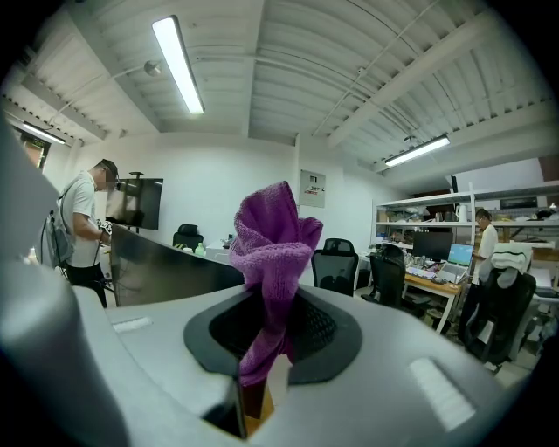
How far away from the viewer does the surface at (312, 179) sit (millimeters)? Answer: It's about 1956 millimeters away.
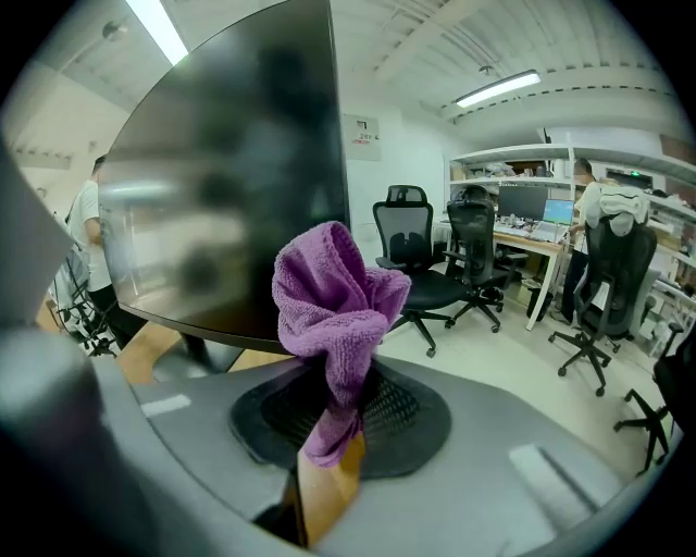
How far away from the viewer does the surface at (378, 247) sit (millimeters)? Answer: It's about 2031 millimeters away.
